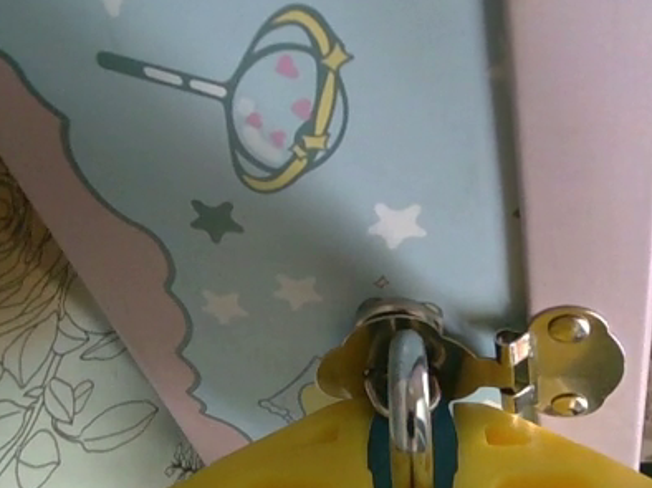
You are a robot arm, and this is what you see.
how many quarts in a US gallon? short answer four quarts
Quick one: depth of the spot at (596, 247)? 2.9 inches.
Work out how far the spot located at (412, 419) is from the camera's viewpoint. 3.1 inches.
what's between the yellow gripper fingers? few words a shiny silver metal loop
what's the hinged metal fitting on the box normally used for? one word fastening
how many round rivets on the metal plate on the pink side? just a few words two rivets
